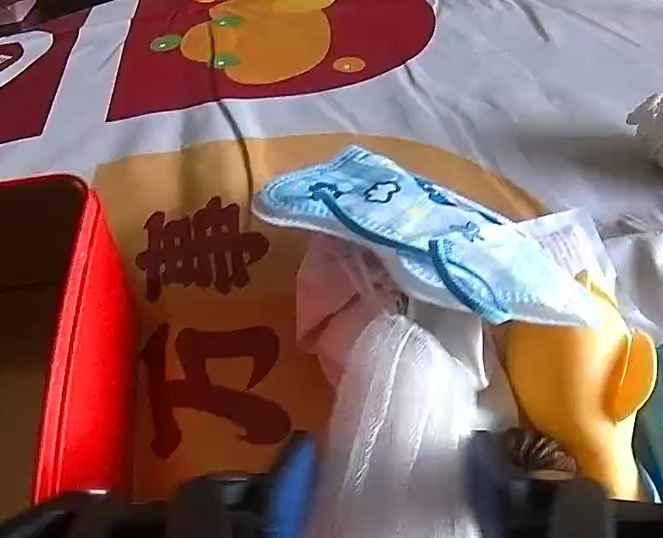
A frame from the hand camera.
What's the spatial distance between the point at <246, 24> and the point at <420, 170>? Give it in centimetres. 19.4 cm.
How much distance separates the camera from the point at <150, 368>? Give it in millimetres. 216 mm.
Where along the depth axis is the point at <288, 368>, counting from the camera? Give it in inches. 8.6 in.
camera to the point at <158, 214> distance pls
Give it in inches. 11.0 in.
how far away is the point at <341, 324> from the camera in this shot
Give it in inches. 7.6 in.
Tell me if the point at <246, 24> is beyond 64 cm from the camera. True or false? False.
